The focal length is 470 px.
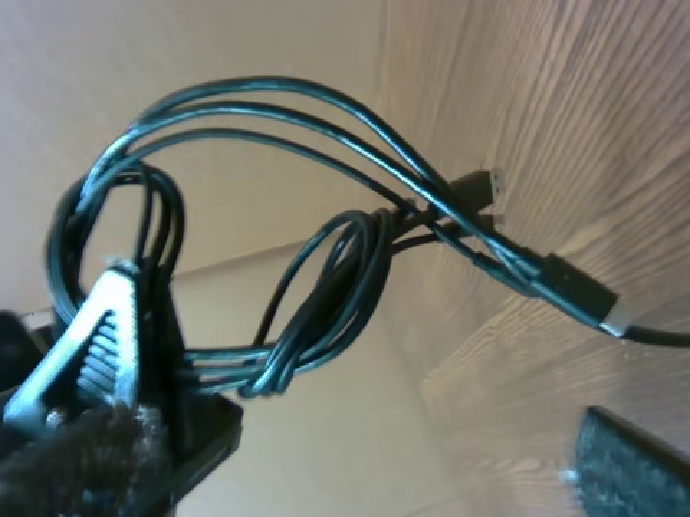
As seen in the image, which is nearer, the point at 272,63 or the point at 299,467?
the point at 272,63

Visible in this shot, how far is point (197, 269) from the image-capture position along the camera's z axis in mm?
1036

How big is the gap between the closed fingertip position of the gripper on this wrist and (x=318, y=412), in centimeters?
94.2

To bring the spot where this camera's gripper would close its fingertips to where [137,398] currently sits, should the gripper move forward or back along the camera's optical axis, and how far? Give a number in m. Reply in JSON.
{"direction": "forward", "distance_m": 0.074}

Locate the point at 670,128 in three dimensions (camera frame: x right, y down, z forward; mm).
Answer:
(175, -70, 240)

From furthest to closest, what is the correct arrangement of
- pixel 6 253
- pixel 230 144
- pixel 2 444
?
pixel 6 253, pixel 230 144, pixel 2 444

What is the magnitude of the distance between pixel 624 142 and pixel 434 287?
0.439m

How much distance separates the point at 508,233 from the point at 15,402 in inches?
15.32

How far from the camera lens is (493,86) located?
0.390m

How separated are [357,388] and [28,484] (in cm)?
97.9

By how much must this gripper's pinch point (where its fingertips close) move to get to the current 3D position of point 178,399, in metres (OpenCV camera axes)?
(-0.068, 0.020, 0.088)

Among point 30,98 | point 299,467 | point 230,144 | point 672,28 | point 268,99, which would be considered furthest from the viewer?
point 299,467

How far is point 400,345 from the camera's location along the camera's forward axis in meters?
1.044

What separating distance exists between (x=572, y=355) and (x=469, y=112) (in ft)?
0.791

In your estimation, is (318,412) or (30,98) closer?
(30,98)

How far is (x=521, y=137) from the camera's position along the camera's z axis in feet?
1.223

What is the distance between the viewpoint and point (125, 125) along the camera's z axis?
23.91 inches

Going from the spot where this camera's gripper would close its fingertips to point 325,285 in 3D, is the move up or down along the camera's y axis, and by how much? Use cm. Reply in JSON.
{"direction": "up", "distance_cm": 2.6}

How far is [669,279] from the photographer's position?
0.271m

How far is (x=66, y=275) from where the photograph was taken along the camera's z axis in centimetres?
19.6

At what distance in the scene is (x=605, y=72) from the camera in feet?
0.891

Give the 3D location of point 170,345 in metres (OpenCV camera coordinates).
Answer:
(-0.066, 0.033, 0.180)

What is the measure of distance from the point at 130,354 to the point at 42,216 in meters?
0.671

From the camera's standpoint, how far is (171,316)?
0.180m

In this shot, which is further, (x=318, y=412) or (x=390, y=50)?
(x=318, y=412)

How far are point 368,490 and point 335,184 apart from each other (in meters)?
0.610

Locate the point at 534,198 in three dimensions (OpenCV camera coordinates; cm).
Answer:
(15.8, -5.0, 38.3)
